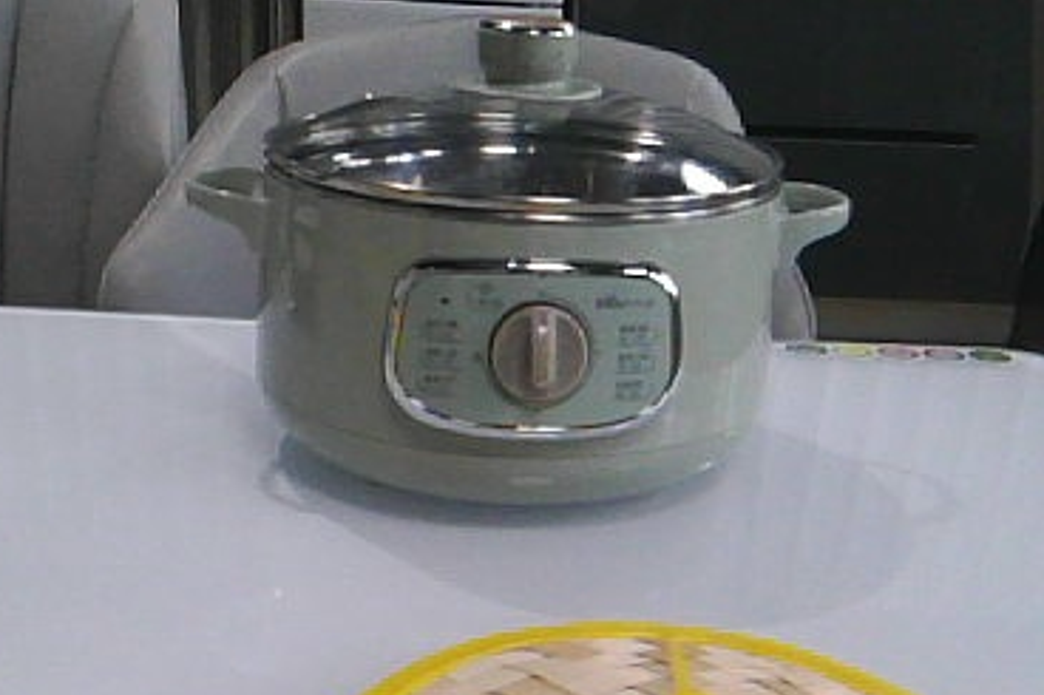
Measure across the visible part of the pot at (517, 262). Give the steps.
Physical span ≈ 25.3 cm
Opposite edges: (270, 133), (746, 426)
Span in pixels = √((746 − 270)² + (426 − 133)²) = 559 px
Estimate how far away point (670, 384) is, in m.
0.580
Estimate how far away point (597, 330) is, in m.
0.558
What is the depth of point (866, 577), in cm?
58.3
